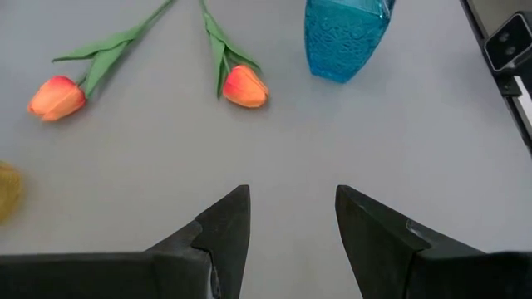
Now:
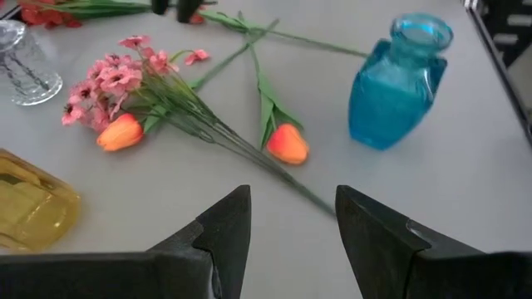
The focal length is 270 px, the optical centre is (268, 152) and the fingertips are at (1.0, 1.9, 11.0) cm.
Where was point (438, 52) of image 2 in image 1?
out of view
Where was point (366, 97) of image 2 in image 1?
[320, 24]
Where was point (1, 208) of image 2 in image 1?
out of view
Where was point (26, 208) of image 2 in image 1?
out of view
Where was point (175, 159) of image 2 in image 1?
[127, 120]
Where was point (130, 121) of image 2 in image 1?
[67, 86]
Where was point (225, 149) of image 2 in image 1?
[180, 102]
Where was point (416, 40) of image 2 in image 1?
out of view
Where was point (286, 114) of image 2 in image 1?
[239, 54]
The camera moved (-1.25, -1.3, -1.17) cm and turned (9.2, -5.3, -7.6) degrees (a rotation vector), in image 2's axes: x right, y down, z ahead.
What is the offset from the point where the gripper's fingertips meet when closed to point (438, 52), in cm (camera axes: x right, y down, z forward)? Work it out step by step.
In image 1: out of view, so can't triangulate
Estimated depth ≈ 20.4 cm
Right of the camera ≈ 13.0 cm
Down from the camera ≈ -7.6 cm
From the fingertips = (right, down, depth) − fingertips = (13.0, -7.6, 20.4) − (1.0, 1.9, 11.0) = (12.0, -9.5, 9.4) cm
Between the fingers? no
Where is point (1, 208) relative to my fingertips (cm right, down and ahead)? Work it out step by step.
In image 1: out of view, so can't triangulate
Estimated depth ≈ 19.5 cm
Right of the camera ≈ -19.5 cm
Down from the camera ≈ 4.1 cm
From the fingertips = (right, down, depth) − fingertips = (-19.5, 4.1, 19.5) − (1.0, 1.9, 11.0) = (-20.5, 2.2, 8.5) cm
Between the fingers? no
